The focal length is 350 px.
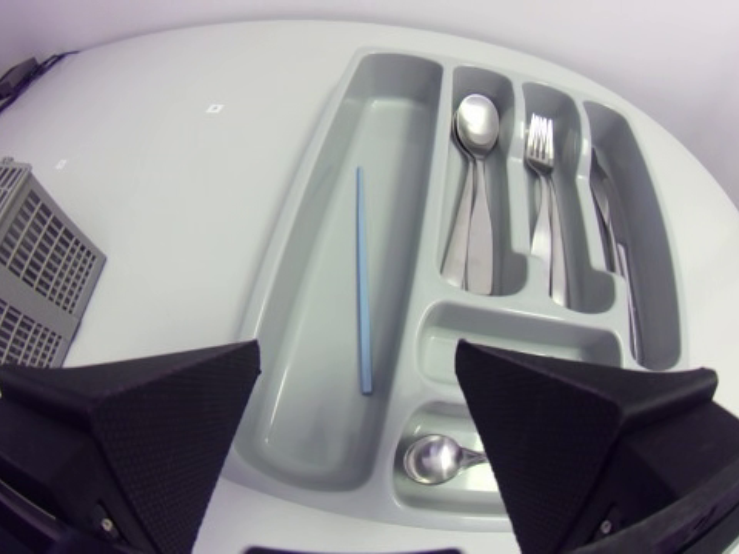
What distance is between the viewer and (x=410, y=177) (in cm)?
27.6

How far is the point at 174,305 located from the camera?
22.4cm

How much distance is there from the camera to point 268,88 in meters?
0.344

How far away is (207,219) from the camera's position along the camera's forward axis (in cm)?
25.9

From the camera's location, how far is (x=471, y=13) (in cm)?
39.4

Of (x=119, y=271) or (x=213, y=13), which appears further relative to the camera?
(x=213, y=13)

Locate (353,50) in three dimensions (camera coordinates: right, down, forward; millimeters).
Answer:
(-20, -295, 386)

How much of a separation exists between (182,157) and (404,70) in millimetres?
232

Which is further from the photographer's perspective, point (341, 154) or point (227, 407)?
point (341, 154)

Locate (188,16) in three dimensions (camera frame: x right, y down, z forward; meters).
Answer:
(-0.343, -0.492, 0.459)

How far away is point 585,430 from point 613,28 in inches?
22.79

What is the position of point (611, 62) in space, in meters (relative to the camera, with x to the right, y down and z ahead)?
(0.386, -0.330, 0.372)

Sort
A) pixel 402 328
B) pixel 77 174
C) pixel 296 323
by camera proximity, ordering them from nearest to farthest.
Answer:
pixel 402 328
pixel 296 323
pixel 77 174

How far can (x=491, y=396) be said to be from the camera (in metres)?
0.084

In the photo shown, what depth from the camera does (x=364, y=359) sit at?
206 millimetres

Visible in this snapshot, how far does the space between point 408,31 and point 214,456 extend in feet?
1.773

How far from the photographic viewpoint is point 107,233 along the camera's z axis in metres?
0.254

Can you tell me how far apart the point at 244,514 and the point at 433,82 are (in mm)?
370

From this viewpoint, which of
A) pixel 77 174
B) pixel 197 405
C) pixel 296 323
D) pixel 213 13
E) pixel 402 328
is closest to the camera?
pixel 197 405

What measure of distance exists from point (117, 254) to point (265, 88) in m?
0.243

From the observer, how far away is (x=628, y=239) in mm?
239

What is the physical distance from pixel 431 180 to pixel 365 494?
7.10 inches

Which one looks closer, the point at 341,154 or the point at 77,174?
the point at 341,154
